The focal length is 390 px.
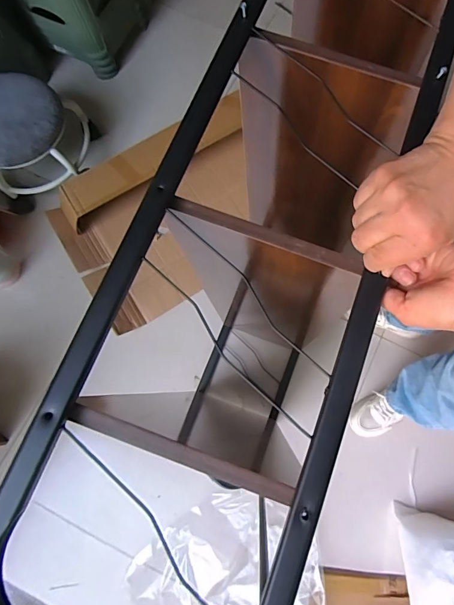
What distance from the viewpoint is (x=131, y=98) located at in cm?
141.9

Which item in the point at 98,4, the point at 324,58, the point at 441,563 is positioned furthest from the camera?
the point at 98,4

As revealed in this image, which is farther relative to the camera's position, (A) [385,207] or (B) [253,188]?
(B) [253,188]

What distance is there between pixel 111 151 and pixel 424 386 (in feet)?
4.028

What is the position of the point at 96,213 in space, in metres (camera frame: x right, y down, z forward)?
(-0.394, -0.286, 1.267)

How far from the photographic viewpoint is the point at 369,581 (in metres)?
1.027

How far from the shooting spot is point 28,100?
111.9 centimetres

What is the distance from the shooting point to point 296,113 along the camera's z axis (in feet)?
1.624

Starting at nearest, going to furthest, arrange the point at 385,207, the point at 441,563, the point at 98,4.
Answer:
the point at 385,207 → the point at 441,563 → the point at 98,4

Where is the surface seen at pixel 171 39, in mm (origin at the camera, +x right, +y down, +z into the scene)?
(-203, -1019, 1486)

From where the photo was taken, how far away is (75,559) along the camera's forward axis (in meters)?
1.132

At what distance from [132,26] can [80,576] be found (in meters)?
1.709

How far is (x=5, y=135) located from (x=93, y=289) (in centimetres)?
47.5

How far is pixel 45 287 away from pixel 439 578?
1.313 m

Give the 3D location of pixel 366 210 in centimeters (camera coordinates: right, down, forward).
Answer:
(11.1, -7.4, 29.4)

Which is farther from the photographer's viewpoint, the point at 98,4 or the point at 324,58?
the point at 98,4

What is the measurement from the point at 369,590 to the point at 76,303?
1120mm

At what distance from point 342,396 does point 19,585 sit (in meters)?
1.165

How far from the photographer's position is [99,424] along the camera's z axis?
355 mm

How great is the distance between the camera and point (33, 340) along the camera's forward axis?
1277 millimetres

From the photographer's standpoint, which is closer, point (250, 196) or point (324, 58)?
point (324, 58)

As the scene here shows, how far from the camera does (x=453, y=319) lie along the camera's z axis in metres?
0.290

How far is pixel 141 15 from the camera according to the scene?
1416 mm
